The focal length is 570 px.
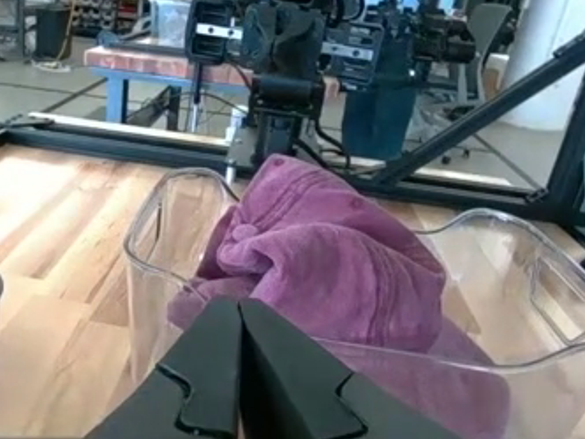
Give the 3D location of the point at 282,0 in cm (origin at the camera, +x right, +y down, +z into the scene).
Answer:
(-1.2, -21.5, 57.2)

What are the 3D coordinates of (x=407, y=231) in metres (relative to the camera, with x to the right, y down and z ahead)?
(0.068, 0.008, 0.364)

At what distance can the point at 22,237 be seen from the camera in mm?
516

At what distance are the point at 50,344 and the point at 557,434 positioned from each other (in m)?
0.32

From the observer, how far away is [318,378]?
7.4 centimetres

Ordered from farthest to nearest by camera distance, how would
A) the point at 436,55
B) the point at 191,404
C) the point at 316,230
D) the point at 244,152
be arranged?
the point at 436,55, the point at 244,152, the point at 316,230, the point at 191,404

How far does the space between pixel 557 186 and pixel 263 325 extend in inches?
30.84

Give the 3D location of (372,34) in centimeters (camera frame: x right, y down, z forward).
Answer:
(7.8, -18.7, 60.1)

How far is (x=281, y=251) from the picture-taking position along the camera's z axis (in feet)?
0.95

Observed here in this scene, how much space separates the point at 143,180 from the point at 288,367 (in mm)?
673

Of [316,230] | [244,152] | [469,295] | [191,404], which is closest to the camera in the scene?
[191,404]

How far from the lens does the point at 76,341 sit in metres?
0.39

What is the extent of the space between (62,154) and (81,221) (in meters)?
0.24

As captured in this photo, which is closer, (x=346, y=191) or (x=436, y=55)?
(x=346, y=191)

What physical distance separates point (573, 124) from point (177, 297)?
63.0 centimetres

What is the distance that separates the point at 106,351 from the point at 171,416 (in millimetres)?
348

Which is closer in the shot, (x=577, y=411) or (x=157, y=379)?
(x=157, y=379)

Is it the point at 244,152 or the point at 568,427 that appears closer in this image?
the point at 568,427

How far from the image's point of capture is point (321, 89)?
72.8 centimetres

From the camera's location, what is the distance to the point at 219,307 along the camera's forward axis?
98 mm

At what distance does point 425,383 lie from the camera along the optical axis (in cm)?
30.4

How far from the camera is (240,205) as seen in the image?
40.0 centimetres

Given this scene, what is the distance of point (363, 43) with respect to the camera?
601mm
